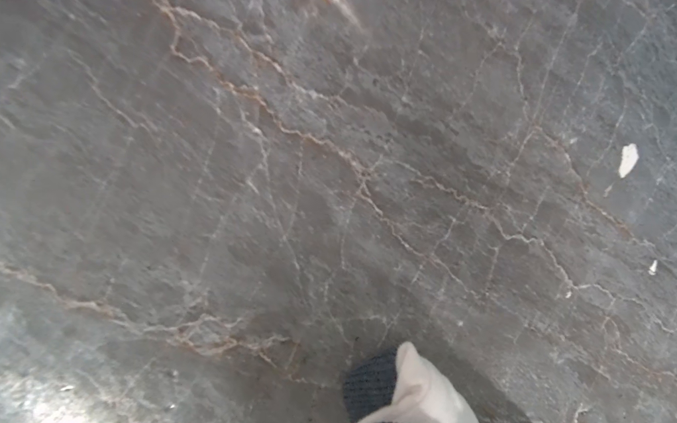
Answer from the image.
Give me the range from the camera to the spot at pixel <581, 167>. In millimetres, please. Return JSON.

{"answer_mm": 134}

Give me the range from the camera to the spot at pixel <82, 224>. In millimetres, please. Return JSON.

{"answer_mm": 111}

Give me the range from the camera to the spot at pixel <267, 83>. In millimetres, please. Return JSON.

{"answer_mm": 120}

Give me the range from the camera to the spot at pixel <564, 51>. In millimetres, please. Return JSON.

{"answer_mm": 135}

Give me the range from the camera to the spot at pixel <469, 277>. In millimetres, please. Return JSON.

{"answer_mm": 126}

